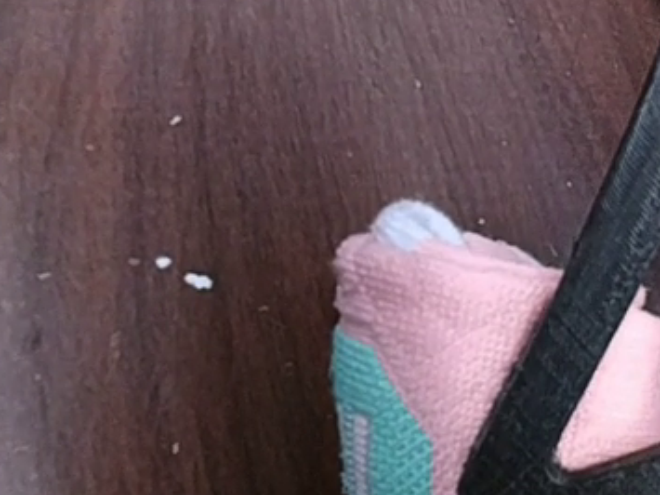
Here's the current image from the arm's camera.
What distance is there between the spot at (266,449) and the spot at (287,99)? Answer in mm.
71 mm

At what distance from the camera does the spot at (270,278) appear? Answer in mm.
117 mm

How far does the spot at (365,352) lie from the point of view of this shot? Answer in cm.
8.4 cm

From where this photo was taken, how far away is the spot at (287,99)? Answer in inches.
5.2 in

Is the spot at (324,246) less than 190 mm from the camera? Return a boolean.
true

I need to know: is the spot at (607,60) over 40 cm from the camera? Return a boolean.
false

